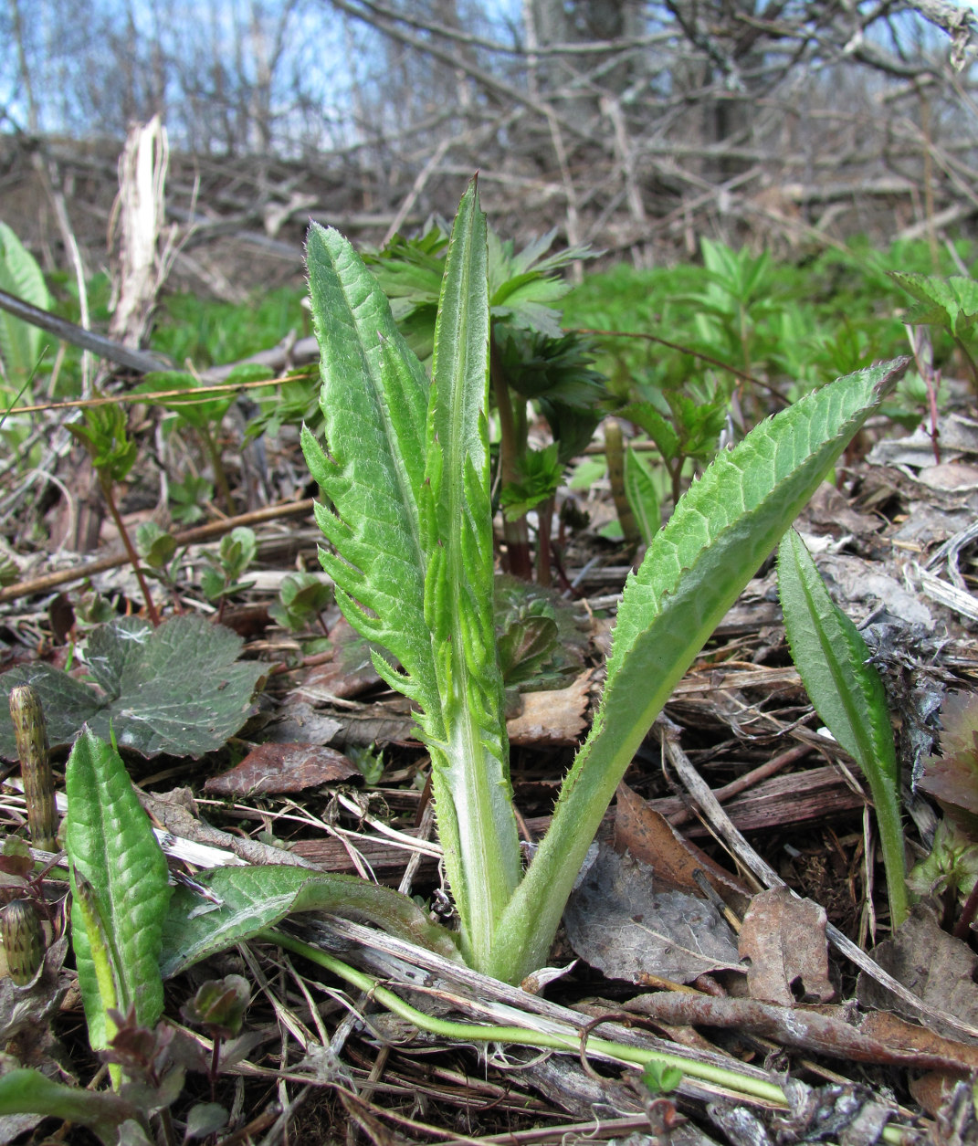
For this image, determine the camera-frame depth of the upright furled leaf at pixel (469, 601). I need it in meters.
0.225 meters
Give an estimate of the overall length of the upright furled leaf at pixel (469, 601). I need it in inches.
6.3 inches
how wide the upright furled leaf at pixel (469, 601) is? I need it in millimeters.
13 millimeters
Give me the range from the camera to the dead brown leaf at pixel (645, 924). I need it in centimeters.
23.9 centimeters
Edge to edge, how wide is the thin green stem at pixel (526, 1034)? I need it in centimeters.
0.3 centimeters
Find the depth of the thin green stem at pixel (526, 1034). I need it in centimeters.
21.1 centimeters
